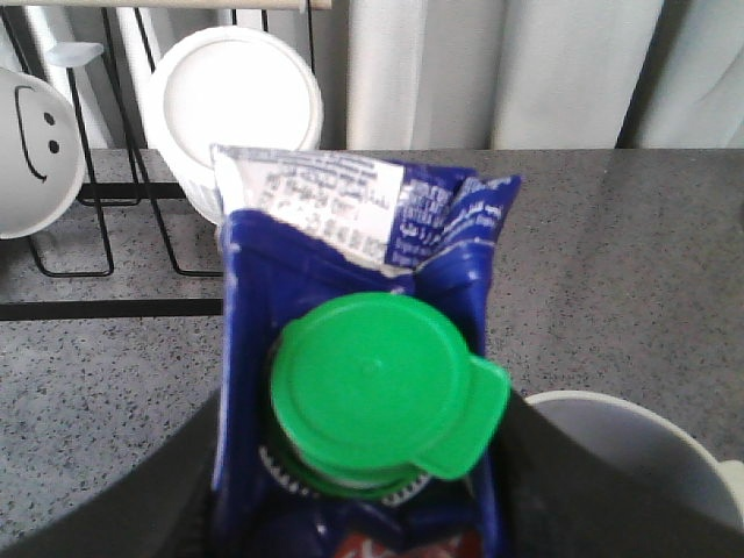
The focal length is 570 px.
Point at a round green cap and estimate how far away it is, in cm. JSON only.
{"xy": [378, 396], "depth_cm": 7.8}
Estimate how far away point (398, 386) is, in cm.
7.8
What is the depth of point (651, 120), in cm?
51.8
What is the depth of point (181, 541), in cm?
6.7
